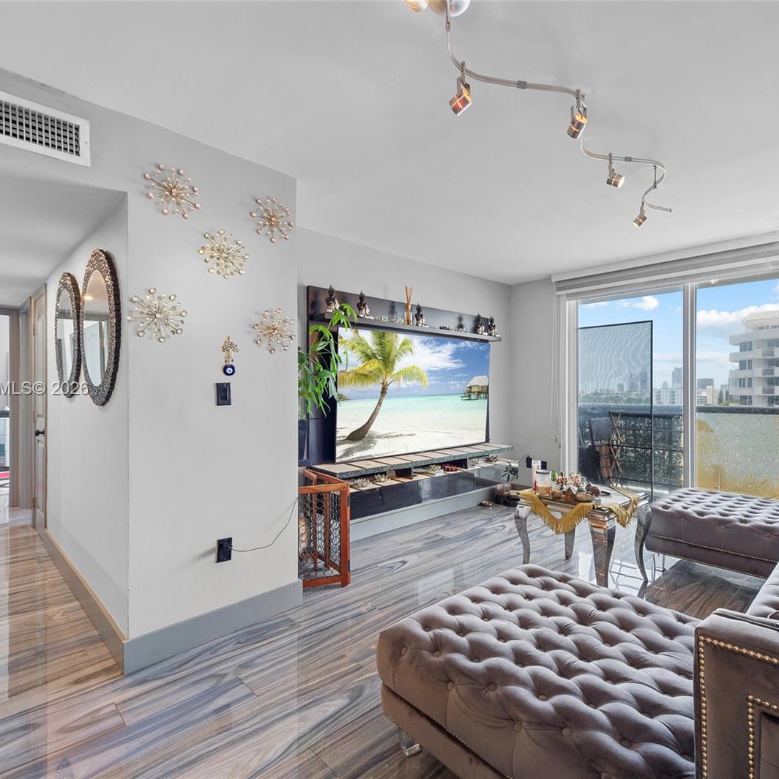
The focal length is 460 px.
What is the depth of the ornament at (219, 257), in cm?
227.1
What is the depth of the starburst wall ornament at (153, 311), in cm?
204.8
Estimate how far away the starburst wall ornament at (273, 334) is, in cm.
246.7
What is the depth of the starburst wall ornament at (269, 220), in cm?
244.7
